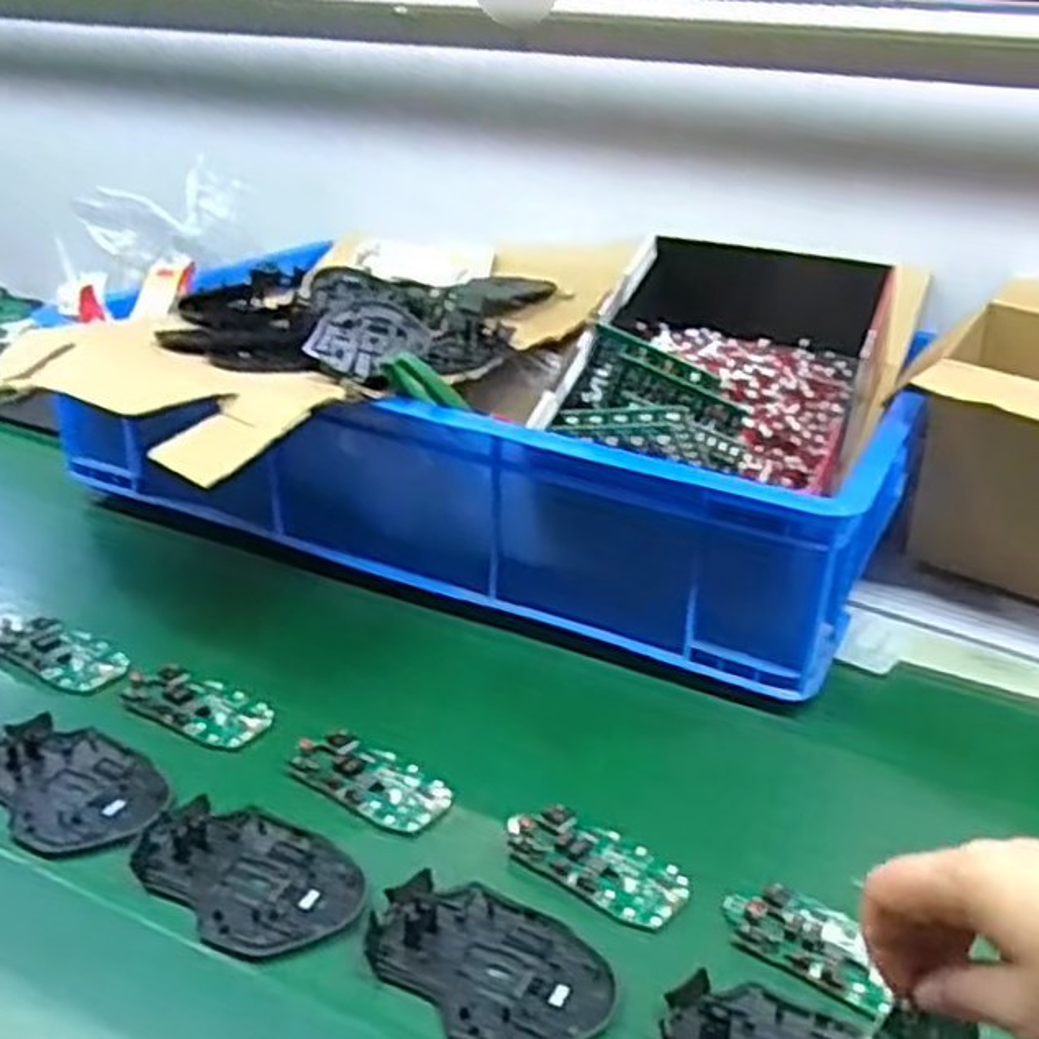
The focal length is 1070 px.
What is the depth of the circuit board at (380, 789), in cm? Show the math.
Opposite edges: (298, 741), (441, 818)
Physical span ≈ 9.0 cm
Span in the image = √((441 - 298)² + (818 - 741)²) = 162 px
Distance from the camera = focal length × physical span / span in the image = 1070 × 9.0 / 162 = 59.4 cm
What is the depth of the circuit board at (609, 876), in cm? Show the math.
Opposite edges: (513, 815), (678, 912)
Physical span ≈ 9.8 cm
Span in the image = √((678 - 513)² + (912 - 815)²) = 191 px
Distance from the camera = focal length × physical span / span in the image = 1070 × 9.8 / 191 = 54.9 cm
